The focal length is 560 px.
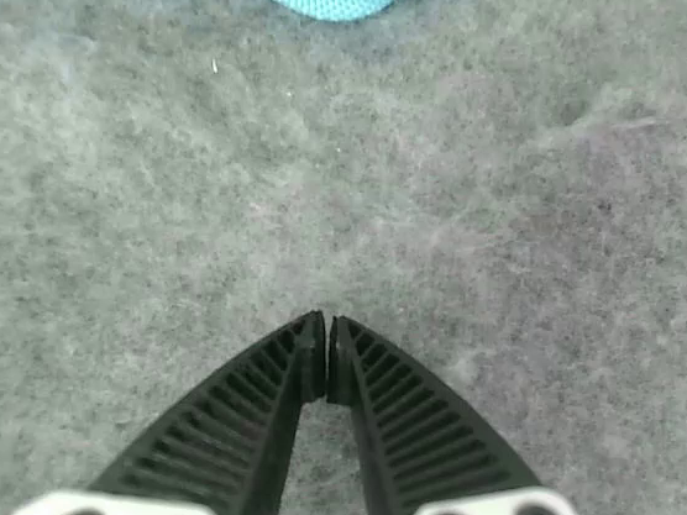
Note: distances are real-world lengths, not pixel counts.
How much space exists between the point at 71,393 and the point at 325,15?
4.19 inches

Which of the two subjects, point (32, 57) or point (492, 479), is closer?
point (492, 479)

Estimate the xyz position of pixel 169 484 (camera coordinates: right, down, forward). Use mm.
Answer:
(-24, 32, 81)

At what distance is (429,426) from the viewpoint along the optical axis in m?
0.093

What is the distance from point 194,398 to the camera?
0.098m

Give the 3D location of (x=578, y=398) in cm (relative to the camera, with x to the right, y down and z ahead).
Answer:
(6.0, 3.6, 14.2)

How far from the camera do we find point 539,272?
0.466ft

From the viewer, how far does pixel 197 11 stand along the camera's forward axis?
5.39 inches

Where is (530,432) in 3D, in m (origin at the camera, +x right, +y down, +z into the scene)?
(0.047, 0.044, 0.140)

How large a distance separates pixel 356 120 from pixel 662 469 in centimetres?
12.0

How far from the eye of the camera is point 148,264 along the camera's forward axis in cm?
13.3

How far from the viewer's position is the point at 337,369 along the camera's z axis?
0.117m

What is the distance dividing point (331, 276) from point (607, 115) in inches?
3.37

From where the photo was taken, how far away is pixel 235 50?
0.450ft

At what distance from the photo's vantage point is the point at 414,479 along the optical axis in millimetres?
82

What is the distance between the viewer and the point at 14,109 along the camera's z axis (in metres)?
0.132

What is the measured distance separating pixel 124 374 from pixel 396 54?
102 millimetres

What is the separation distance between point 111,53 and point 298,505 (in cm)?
11.6

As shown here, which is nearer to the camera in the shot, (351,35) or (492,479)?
(492,479)

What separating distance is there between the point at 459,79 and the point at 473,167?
2.3 cm
